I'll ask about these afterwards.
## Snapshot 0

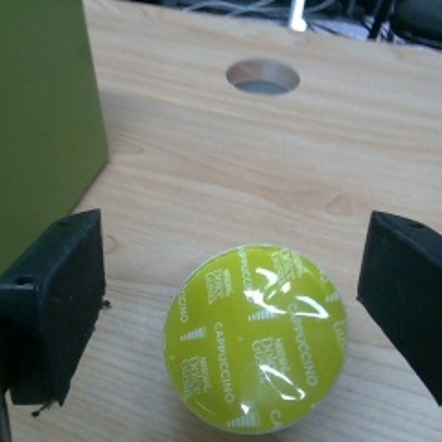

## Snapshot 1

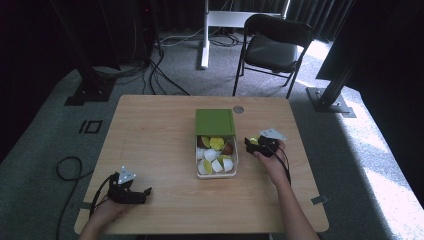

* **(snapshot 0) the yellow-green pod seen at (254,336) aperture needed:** 5 centimeters
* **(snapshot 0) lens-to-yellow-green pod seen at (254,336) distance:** 11 centimeters
